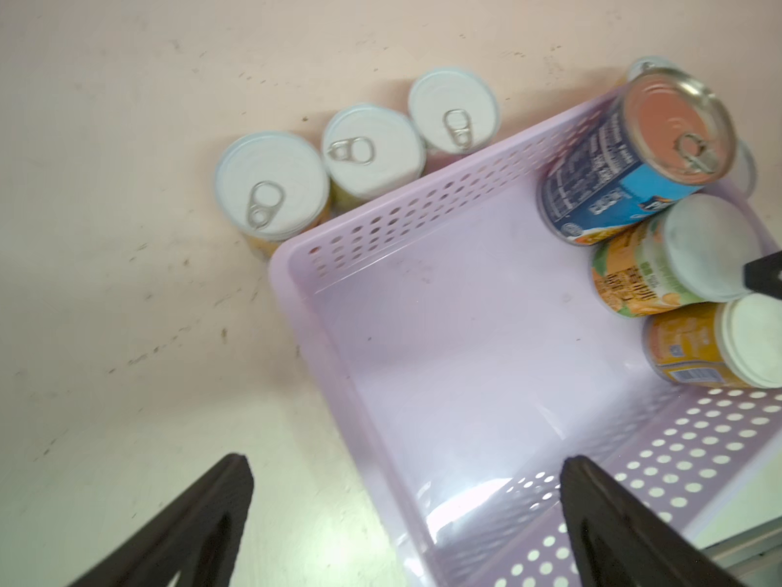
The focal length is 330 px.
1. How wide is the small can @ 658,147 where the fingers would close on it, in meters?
~0.076 m.
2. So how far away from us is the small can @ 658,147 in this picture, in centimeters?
~21.6 cm.
